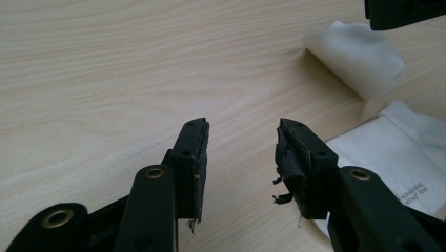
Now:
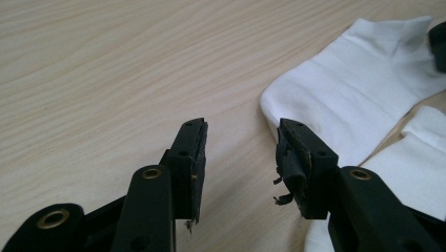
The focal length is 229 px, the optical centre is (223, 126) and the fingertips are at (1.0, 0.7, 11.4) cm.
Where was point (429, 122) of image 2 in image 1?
[398, 112]
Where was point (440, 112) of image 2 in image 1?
[404, 104]
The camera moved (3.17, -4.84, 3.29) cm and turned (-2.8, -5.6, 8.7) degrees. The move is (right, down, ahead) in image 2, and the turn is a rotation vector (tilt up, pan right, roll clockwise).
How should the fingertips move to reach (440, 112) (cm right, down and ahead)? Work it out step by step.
In image 1: (404, 104)
Lens distortion: small
With the camera's turn undone = (404, 104) rotated by (2.8, 5.6, -8.7) degrees = (438, 59)
Parallax in y = 59 - 112 = -53 px
Pixels from centre = 59 - 126 = -67 px
Depth = (focal length · move down - pixels from centre · move ahead) / parallax = (229 · (-4.84) - (-67) · 3.29) / (-53) = (-1108.36 - (-220.43)) / (-53) = -887.93 / (-53) = 16.8 cm
Right of the camera ≈ 16.1 cm
Down from the camera ≈ -1.0 cm
From the fingertips = (right, down, depth) - fingertips = (16.1, -1.0, 16.8) - (1.0, 0.7, 11.4) = (15.1, -1.7, 5.4) cm
Would the fingertips close on that exact spot? no
